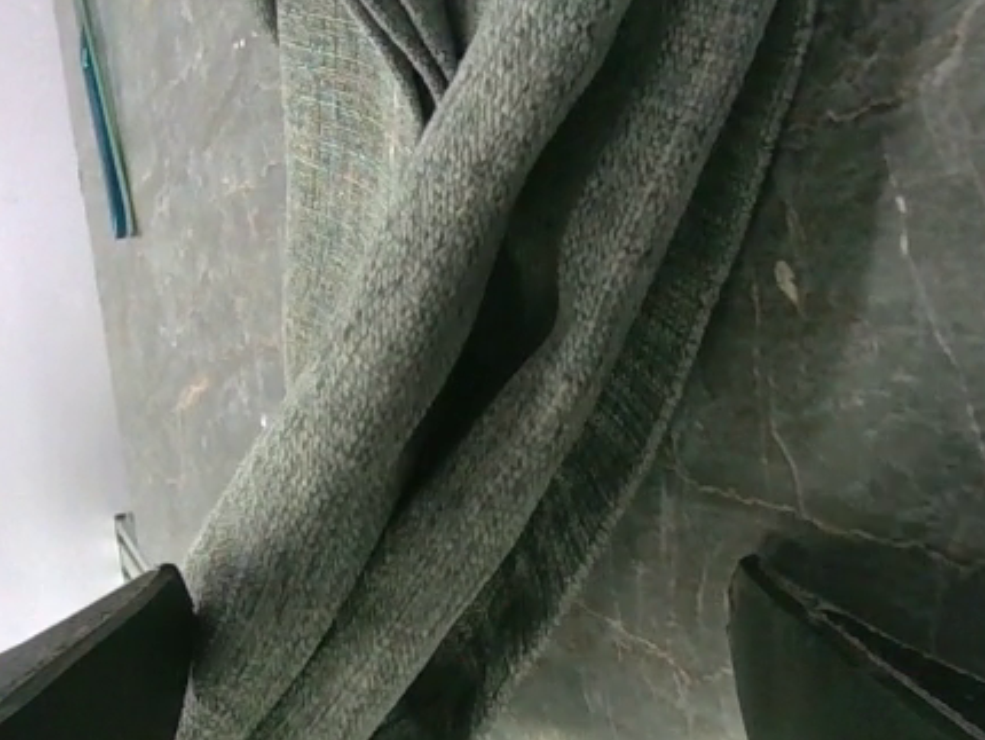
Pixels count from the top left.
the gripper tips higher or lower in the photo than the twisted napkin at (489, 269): lower
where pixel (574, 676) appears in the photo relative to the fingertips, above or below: below
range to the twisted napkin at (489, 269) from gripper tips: 0.05m
